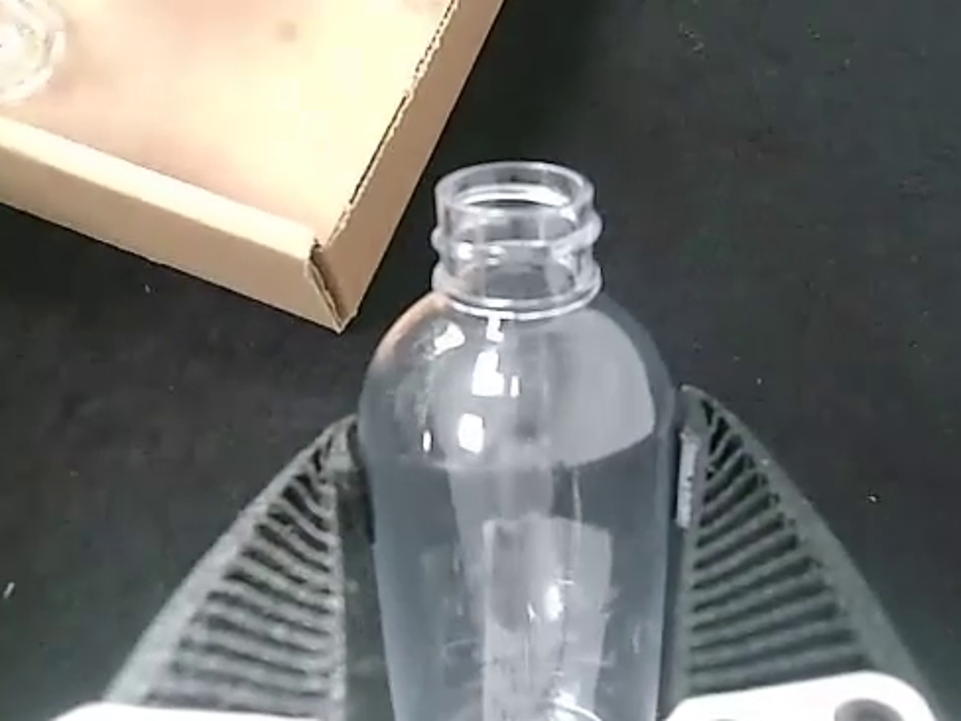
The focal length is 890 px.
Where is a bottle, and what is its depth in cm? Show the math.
Location: (518, 398)
Endpoints: (371, 482), (670, 482)
Size in pixels = 670 − 371 = 299 px
Actual size ≈ 4.6 cm
Distance = focal length × actual size / size in pixels = 890 × 4.6 / 299 = 13.7 cm
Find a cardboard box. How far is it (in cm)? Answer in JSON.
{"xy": [249, 60], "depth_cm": 24.5}
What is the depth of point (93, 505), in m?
0.207
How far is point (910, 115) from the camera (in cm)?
25.5
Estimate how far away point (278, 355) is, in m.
0.220
